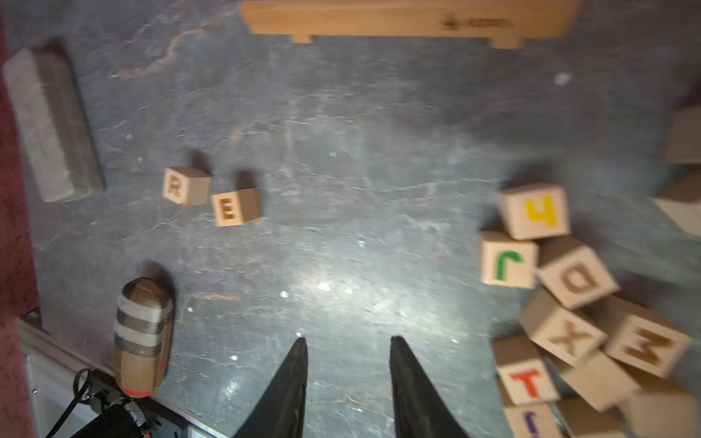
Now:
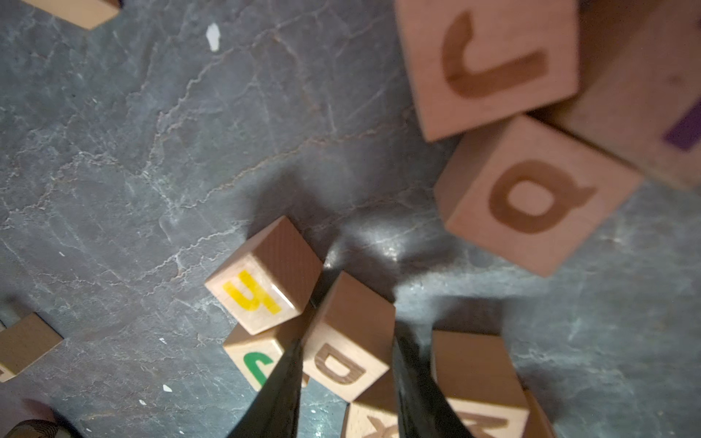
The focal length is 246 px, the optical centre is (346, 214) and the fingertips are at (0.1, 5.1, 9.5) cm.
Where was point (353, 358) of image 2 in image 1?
[596, 275]
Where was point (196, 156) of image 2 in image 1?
[503, 130]
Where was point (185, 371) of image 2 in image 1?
[359, 275]
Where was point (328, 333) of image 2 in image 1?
[587, 254]
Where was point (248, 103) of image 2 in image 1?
[559, 115]
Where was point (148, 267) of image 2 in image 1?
[401, 185]
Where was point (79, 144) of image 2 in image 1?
[421, 96]
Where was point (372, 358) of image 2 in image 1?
[609, 279]
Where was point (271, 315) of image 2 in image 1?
[546, 228]
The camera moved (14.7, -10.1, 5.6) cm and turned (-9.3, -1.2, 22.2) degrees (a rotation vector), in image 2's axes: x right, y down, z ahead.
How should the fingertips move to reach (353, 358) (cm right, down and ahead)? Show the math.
In image 1: (596, 275)
Lens distortion: small
Corrected for the turn = (596, 275) rotated by (9.3, 1.2, -22.2) degrees = (605, 134)
Parallax in x = 605 - 353 = 252 px
Pixels from centre = 605 - 346 = 259 px
Depth = (focal length * move right - pixels from centre * move ahead) / parallax = (246 * 14.7 - 259 * 5.6) / 252 = (3616.2 - 1450.4) / 252 = 2165.8 / 252 = 8.6 cm
Right of the camera ~ 0.3 cm
Down from the camera ~ 4.7 cm
From the fingertips = (right, down, depth) - fingertips = (0.3, 4.7, 8.6) - (0.1, 5.1, 9.5) = (0.2, -0.4, -0.9) cm
Between the fingers? yes
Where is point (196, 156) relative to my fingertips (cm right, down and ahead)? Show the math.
In image 1: (503, 130)
Lens distortion: small
Corrected for the turn = (503, 130) rotated by (9.3, 1.2, -22.2) degrees = (469, 20)
Parallax in x = 469 - 196 = 273 px
Pixels from centre = 469 - 346 = 123 px
Depth = (focal length * move right - pixels from centre * move ahead) / parallax = (246 * 14.7 - 123 * 5.6) / 273 = (3616.2 - 688.8) / 273 = 2927.4 / 273 = 10.7 cm
Right of the camera ~ -6.5 cm
Down from the camera ~ -2.3 cm
From the fingertips = (right, down, depth) - fingertips = (-6.5, -2.3, 10.7) - (0.1, 5.1, 9.5) = (-6.6, -7.4, 1.2) cm
Between the fingers? no
